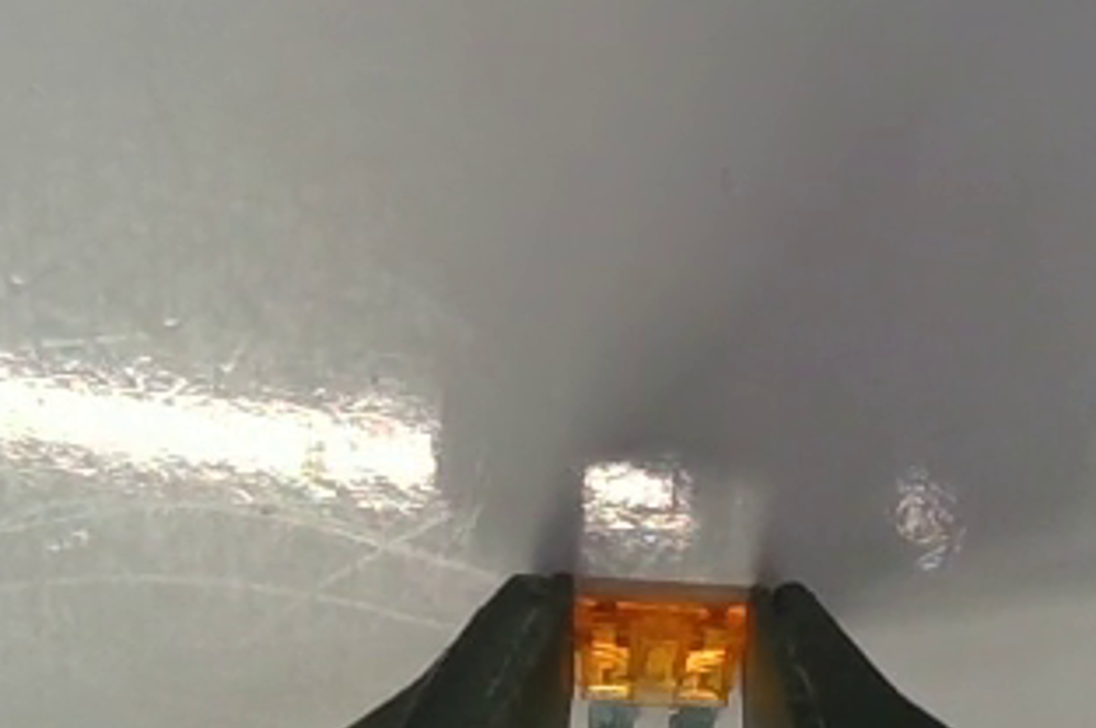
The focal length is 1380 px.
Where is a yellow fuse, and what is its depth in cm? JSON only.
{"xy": [660, 645], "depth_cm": 15.2}
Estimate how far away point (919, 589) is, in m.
0.154
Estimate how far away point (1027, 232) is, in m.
0.132
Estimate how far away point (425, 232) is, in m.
0.131
